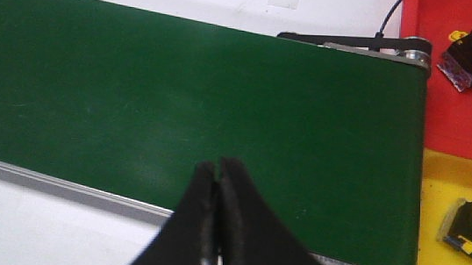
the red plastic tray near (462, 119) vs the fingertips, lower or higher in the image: Higher.
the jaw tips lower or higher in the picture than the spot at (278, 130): Lower.
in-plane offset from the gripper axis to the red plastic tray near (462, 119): 0.205 m to the right, 0.093 m down.
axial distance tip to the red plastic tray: 0.237 m.
